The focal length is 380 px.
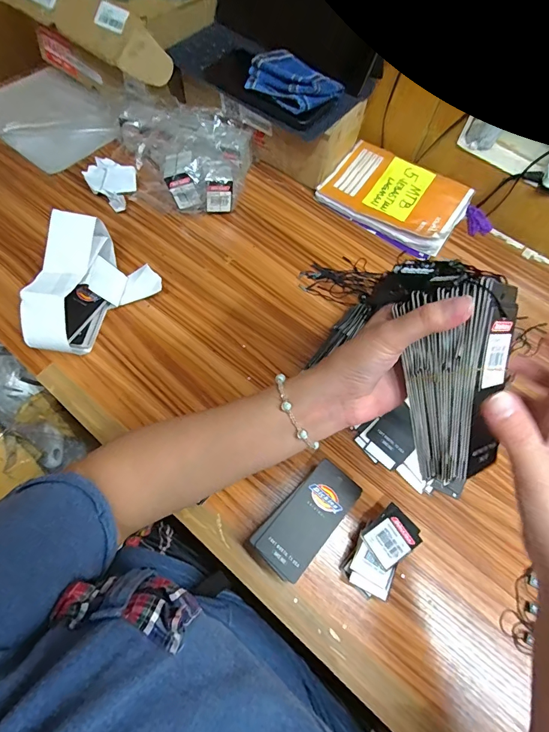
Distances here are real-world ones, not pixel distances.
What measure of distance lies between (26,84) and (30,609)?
2.806ft

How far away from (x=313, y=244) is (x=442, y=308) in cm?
37.2

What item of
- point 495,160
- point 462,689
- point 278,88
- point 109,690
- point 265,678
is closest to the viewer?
point 109,690

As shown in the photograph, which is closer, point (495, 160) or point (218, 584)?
point (218, 584)

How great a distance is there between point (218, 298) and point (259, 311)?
5.8 centimetres

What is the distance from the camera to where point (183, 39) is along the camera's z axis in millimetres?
565

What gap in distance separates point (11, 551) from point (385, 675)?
0.34 metres

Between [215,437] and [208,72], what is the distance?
0.52m

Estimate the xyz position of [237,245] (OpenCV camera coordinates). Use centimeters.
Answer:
(-5.5, -17.7, 55.7)

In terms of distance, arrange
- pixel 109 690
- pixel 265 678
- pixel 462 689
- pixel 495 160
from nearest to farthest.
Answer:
1. pixel 109 690
2. pixel 265 678
3. pixel 462 689
4. pixel 495 160

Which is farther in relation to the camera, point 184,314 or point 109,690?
point 184,314

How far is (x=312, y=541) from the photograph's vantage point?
1.179 ft

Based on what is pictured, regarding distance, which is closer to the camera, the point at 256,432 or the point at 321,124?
the point at 256,432

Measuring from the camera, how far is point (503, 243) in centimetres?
58.0

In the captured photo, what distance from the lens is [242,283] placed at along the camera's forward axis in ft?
1.72

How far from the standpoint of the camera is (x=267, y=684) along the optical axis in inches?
9.65

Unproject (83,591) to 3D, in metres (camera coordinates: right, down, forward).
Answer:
(-0.110, 0.131, 0.219)

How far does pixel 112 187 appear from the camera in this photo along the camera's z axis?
0.55 metres

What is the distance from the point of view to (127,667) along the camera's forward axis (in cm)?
18.4

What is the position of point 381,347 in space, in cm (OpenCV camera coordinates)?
(6.9, -1.2, 24.4)

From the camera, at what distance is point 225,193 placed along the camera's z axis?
53.6cm

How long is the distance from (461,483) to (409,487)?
5.8 cm

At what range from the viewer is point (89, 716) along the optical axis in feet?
0.52
